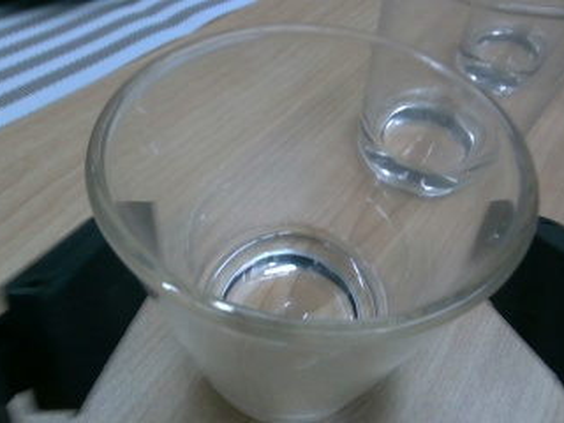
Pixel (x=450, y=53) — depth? 12.5 centimetres
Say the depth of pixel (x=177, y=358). 12.3 centimetres
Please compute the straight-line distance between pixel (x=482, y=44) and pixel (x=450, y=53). 1.0 centimetres
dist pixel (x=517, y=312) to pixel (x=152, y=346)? 10.5 centimetres
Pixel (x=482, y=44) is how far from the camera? 11.9 centimetres
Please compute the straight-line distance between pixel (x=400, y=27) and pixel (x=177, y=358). 13.5 centimetres
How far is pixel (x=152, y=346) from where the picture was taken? 12.5 centimetres
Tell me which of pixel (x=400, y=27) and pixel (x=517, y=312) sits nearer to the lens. pixel (x=517, y=312)
